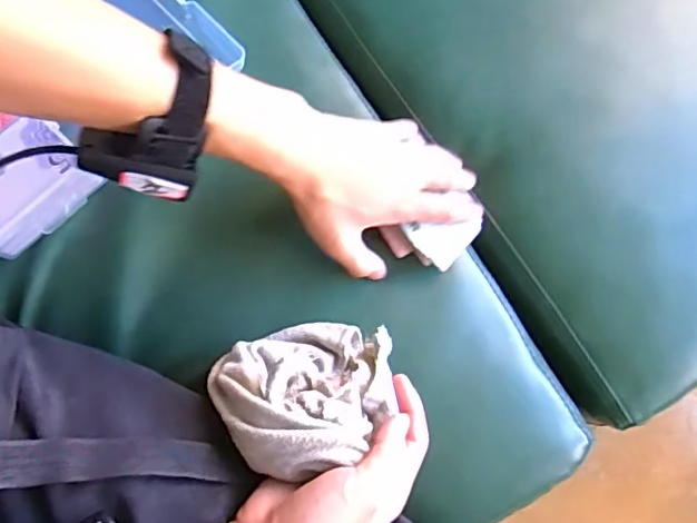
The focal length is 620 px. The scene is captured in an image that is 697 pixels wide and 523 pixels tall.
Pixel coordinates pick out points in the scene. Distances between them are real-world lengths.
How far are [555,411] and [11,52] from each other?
1.300 ft

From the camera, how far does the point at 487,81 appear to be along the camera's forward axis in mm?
498

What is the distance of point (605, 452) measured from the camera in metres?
1.000

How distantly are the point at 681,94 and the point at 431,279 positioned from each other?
10.23 inches

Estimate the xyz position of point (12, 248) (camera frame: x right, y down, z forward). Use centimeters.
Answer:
(-23.4, -0.9, 43.3)

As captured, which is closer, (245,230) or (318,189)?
(318,189)

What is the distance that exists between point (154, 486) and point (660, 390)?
0.359 metres

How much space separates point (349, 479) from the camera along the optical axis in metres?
0.326

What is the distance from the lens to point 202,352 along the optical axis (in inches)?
17.96

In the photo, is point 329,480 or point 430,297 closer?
point 329,480

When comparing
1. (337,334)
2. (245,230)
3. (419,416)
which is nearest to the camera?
(419,416)

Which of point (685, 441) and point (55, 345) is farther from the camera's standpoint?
point (685, 441)

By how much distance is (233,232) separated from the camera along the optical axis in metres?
0.473

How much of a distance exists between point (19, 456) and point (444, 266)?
11.28 inches

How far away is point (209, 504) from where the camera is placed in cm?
33.9

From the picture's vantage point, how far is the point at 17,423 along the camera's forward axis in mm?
334

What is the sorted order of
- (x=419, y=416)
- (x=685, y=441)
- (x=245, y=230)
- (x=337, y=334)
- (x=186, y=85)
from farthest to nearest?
(x=685, y=441) → (x=245, y=230) → (x=337, y=334) → (x=419, y=416) → (x=186, y=85)

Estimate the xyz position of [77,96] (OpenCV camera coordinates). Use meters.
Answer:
(-0.128, -0.078, 0.294)

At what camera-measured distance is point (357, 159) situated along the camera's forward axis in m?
0.412

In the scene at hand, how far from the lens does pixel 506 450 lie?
1.420ft

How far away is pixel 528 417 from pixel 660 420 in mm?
690

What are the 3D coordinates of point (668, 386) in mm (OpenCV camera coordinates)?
(237, 93, 460)

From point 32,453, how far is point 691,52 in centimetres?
55.2
